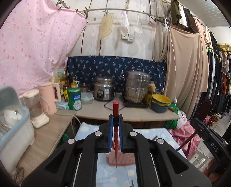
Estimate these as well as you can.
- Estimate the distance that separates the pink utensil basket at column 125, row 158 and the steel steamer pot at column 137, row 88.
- Somewhere around 66.7 cm.
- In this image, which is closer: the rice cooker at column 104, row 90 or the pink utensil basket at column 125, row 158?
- The pink utensil basket, I think.
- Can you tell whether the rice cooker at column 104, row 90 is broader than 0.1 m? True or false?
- true
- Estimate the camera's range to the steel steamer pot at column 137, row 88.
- The camera is 85.8 cm from the steel steamer pot at column 137, row 88.
